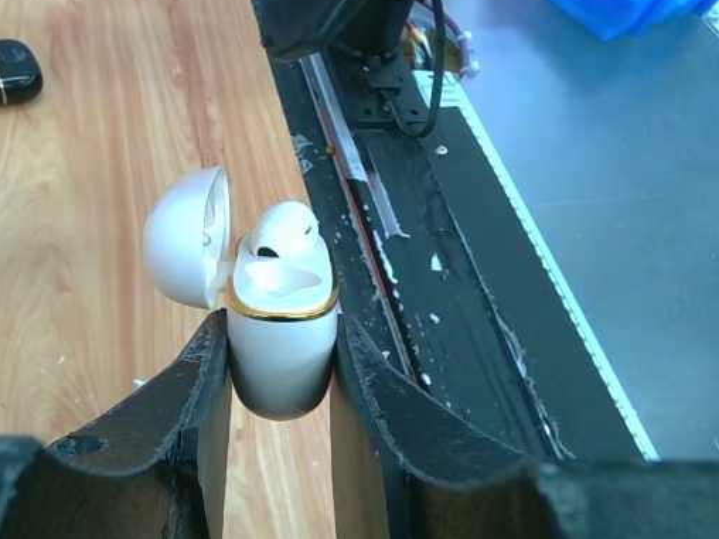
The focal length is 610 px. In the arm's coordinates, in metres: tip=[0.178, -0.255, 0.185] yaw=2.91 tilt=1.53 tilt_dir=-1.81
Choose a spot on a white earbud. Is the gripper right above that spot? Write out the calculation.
White earbud: pixel (285, 235)
Where the gripper would land: (284, 327)
Offset right in the picture ≈ -0.003 m
Offset up in the picture ≈ 0.013 m
Picture right, in the arm's axes = (cos(yaw), sin(yaw)) = (cos(2.91), sin(2.91)) = (-0.973, 0.230)
Picture up, in the arm's axes = (-sin(yaw), cos(yaw)) = (-0.230, -0.973)
Move = offset right * picture right + offset up * picture up = -0.003 * (-0.973, 0.230) + 0.013 * (-0.230, -0.973) = (0.000, -0.013) m
Goal = tip + move = (0.178, -0.255) + (0.000, -0.013) = (0.178, -0.268) m
Distance to move = sqrt(0.000^2 + (-0.013)^2) = 0.013 m
Lined up (within 0.02 m)? 0.013 < 0.02, so yes
